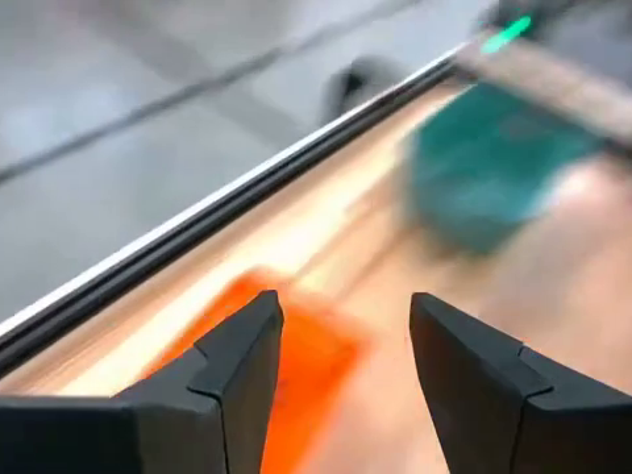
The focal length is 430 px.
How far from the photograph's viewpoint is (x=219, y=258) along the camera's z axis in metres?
0.41

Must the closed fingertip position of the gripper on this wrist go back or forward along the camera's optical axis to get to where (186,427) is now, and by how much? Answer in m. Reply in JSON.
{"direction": "back", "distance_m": 0.066}

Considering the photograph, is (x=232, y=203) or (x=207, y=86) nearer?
(x=232, y=203)

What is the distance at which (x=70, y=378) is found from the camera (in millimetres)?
320

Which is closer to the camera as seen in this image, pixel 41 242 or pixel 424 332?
pixel 424 332

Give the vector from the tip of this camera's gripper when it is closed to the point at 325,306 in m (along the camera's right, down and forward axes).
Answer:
(0.000, 0.043, 0.282)

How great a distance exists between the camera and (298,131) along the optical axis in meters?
1.99

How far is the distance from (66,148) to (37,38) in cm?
100.2

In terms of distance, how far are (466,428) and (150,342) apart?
0.32m

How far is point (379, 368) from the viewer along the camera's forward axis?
35.8 cm

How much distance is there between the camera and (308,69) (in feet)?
7.86

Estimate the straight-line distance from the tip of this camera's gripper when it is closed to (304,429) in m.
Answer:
0.21

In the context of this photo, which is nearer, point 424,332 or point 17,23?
point 424,332

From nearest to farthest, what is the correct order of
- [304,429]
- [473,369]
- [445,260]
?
[473,369] < [304,429] < [445,260]

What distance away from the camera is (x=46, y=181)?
1586 mm

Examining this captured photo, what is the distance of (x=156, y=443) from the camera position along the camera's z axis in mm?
37

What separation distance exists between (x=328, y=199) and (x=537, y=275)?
0.23 m

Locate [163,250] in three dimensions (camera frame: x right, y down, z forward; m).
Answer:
(-0.141, 0.013, 0.395)

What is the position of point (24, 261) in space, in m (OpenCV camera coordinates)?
(-0.930, 0.078, 1.339)

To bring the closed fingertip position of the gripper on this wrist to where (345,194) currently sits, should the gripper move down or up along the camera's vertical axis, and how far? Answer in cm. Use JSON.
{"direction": "up", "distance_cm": 6.9}

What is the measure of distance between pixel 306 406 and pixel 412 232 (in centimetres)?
22.2

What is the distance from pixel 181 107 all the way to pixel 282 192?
1741 millimetres

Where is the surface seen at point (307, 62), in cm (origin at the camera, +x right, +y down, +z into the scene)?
(-4.9, -99.6, 243.9)

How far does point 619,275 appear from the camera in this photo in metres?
0.46

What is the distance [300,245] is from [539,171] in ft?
1.02

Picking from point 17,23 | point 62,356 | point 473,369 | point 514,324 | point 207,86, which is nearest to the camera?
point 473,369

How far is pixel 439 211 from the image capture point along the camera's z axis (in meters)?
0.42
